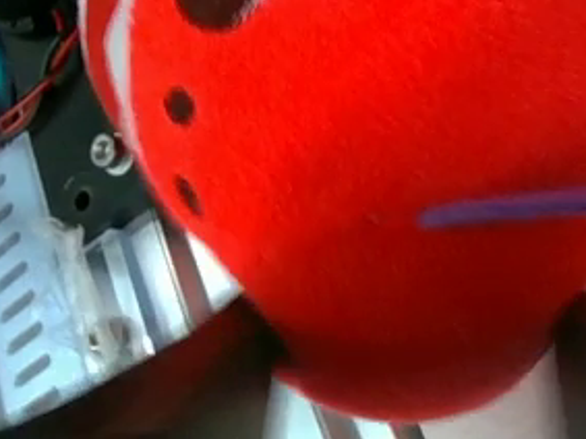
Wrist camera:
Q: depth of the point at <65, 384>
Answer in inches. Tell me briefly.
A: 10.4 in, roughly.
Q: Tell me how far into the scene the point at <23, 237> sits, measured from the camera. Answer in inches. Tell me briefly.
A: Its depth is about 11.2 in.
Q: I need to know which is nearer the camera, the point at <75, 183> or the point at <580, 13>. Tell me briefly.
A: The point at <580, 13>, by the look of it.
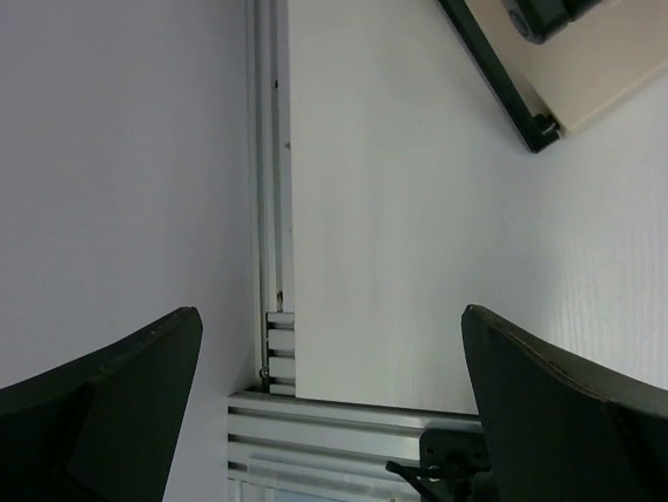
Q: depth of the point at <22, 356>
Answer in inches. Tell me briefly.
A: 11.7 in, roughly.
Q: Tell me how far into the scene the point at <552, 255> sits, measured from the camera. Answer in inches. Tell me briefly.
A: Its depth is about 14.8 in.
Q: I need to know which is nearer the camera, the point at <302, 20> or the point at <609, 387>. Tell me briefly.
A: The point at <609, 387>, by the look of it.
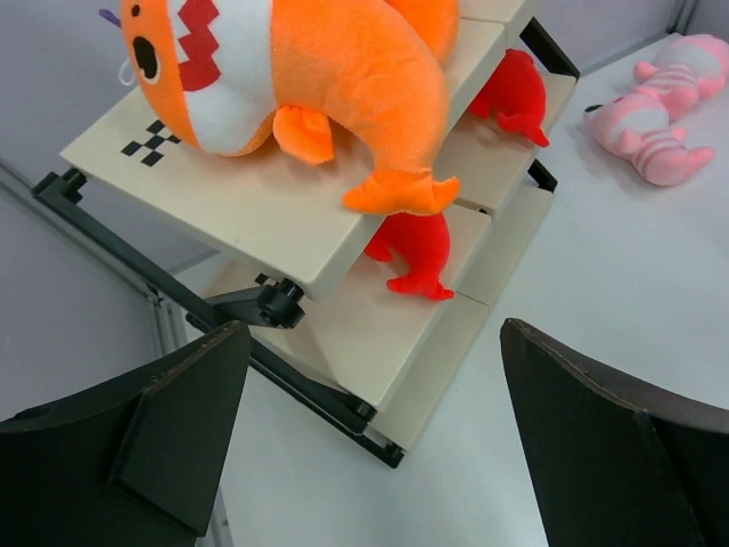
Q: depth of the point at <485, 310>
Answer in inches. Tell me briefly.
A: 25.0 in, roughly.
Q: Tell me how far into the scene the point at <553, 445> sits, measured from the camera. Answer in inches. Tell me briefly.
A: Its depth is about 4.2 in.
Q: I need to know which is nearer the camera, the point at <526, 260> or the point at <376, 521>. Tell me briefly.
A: The point at <376, 521>, by the look of it.
